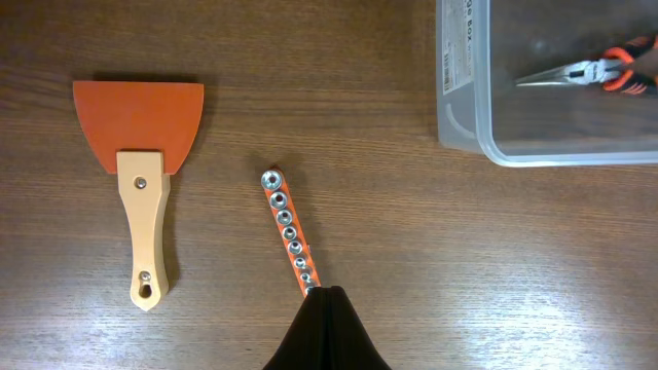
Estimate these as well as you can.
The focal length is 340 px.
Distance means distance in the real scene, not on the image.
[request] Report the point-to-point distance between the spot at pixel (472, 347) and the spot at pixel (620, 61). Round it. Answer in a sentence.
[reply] In the real scene, the spot at pixel (472, 347) and the spot at pixel (620, 61) are separated by 27 cm, point to point.
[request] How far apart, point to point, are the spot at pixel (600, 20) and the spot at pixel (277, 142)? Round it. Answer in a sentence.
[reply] The estimated distance from the spot at pixel (277, 142) to the spot at pixel (600, 20) is 29 cm.
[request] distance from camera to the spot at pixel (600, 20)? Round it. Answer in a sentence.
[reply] In camera coordinates, the spot at pixel (600, 20) has a depth of 28 cm.
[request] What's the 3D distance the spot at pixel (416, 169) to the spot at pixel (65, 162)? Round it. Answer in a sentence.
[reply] distance from the spot at pixel (416, 169) to the spot at pixel (65, 162) is roughly 29 cm
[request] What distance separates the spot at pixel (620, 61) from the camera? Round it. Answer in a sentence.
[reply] Relative to the camera, the spot at pixel (620, 61) sits at a depth of 27 cm.
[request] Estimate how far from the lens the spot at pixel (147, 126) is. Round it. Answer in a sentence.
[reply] Looking through the camera, the spot at pixel (147, 126) is about 26 cm away.
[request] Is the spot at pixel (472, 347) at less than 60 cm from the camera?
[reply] Yes
